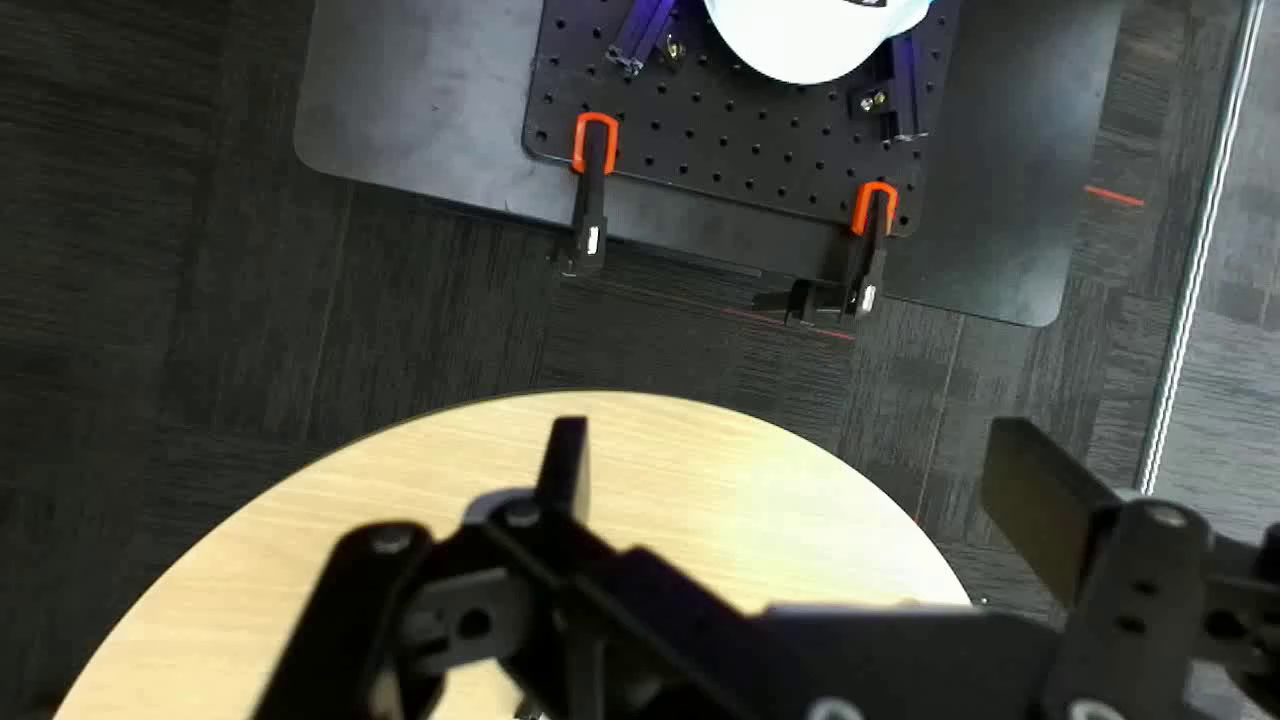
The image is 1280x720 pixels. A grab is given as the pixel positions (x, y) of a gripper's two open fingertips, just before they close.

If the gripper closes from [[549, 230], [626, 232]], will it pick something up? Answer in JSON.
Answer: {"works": true}

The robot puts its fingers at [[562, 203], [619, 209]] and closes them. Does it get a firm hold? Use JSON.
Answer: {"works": true}

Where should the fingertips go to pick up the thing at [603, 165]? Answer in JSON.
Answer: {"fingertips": [[563, 193], [616, 200]]}

